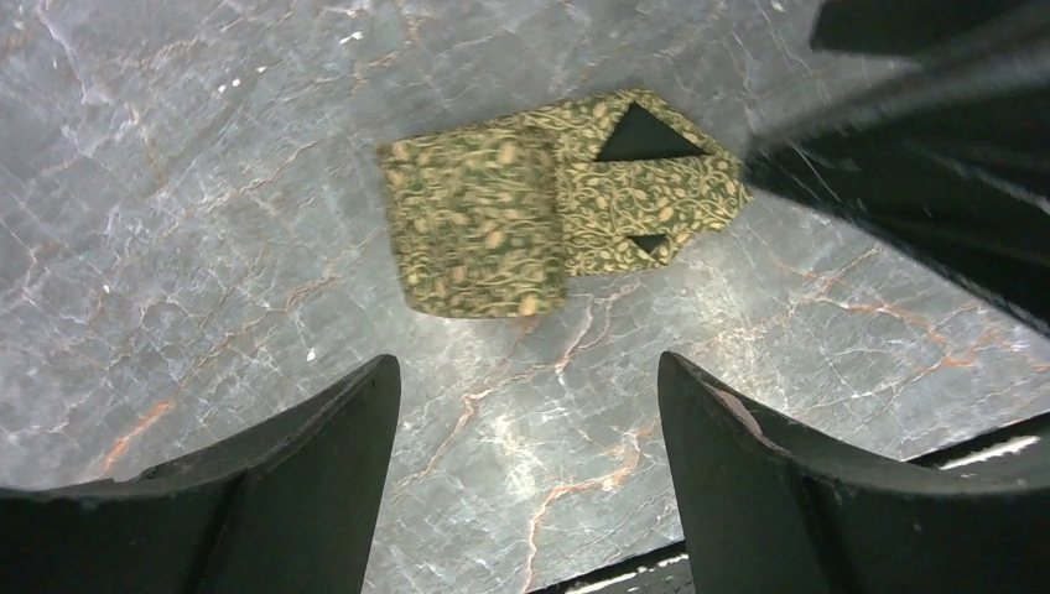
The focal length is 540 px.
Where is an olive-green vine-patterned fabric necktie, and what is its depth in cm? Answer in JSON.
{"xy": [552, 166], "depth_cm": 19.1}
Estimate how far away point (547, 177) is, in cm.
18.7
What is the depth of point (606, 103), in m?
0.234
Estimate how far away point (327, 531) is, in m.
0.096
